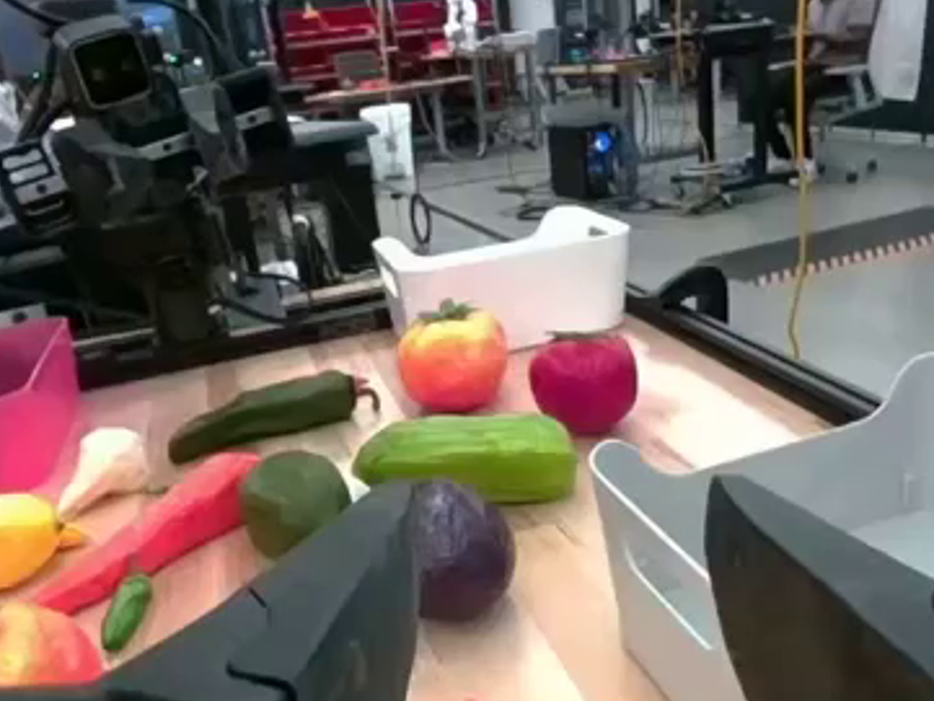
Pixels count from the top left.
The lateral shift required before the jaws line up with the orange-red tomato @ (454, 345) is 3 centimetres to the left.
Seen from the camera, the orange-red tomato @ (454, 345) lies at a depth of 55 centimetres.
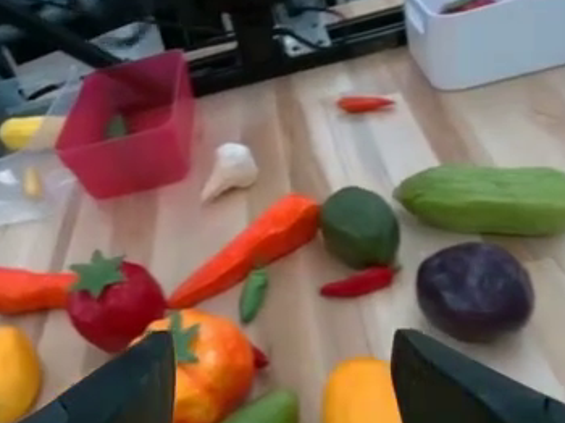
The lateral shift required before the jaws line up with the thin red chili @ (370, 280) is 8 centimetres to the right.
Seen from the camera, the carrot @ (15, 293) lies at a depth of 43 centimetres.
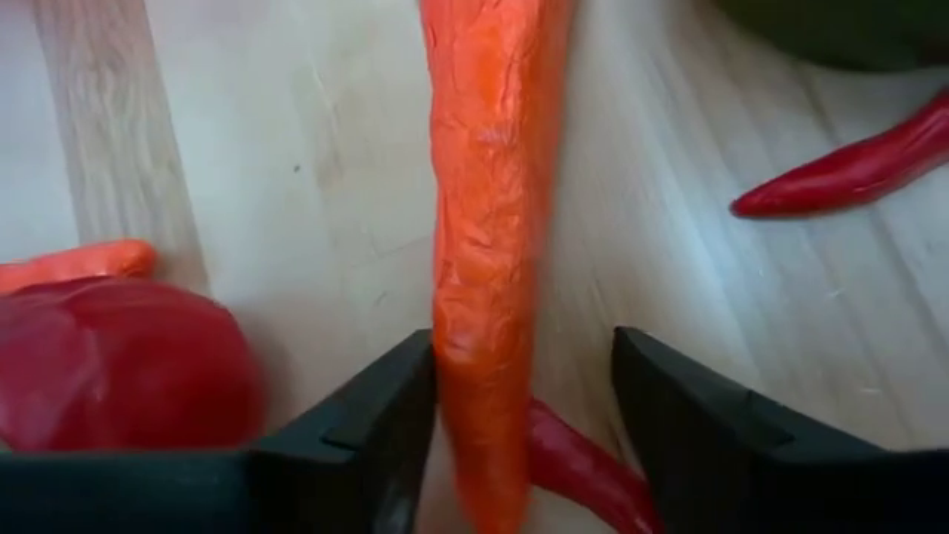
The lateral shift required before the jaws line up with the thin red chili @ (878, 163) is 6 centimetres to the right.
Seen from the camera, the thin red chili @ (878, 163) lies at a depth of 9 centimetres.
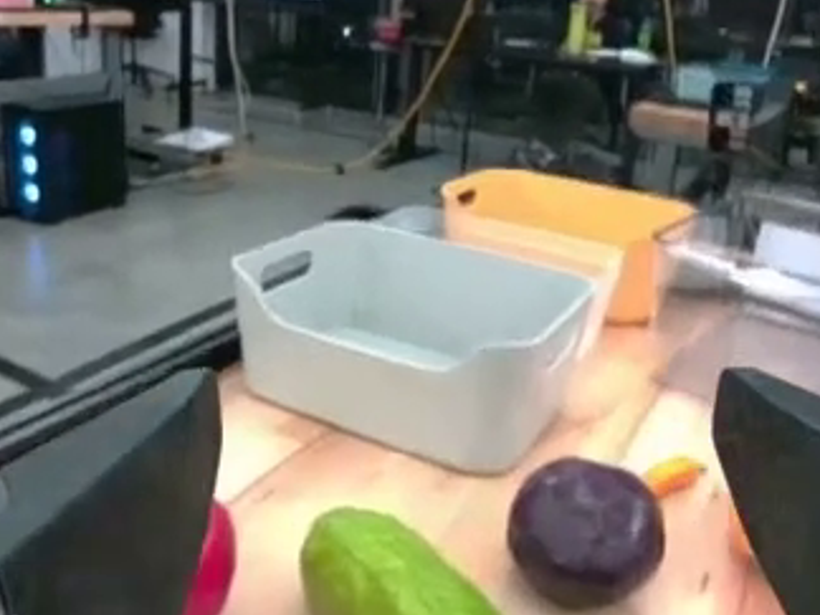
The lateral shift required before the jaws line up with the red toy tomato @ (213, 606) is 8 centimetres to the left.
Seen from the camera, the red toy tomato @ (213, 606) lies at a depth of 30 centimetres.
